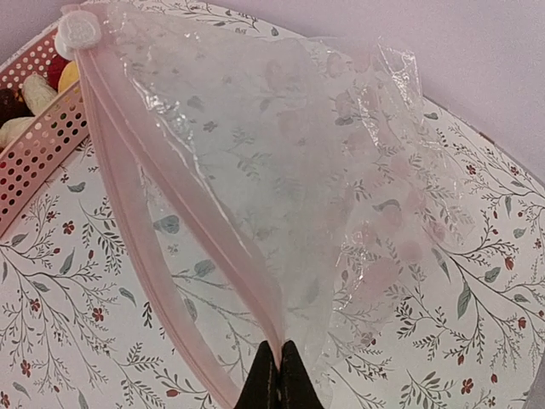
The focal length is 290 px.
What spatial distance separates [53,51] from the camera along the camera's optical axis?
334 millimetres

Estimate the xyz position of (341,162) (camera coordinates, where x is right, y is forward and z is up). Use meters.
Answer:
(0.073, 0.305, 0.043)

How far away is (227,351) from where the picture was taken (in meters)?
0.224

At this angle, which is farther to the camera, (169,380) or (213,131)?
(213,131)

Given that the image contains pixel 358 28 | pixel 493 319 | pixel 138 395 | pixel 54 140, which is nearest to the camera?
pixel 138 395

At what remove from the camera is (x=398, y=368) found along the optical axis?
0.217 meters

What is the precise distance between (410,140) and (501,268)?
19.2 cm

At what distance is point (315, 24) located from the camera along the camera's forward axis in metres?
0.397

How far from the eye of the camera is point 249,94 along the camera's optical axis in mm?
332

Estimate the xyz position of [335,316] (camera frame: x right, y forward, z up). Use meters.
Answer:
(0.054, 0.239, -0.101)

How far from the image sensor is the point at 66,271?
0.801ft

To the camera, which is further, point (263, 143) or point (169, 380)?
point (263, 143)

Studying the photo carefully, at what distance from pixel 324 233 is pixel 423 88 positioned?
28.4cm

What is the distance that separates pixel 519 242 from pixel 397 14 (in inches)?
13.19

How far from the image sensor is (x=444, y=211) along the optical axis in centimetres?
28.5

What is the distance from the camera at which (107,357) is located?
8.37 inches

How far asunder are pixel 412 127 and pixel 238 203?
0.778 feet
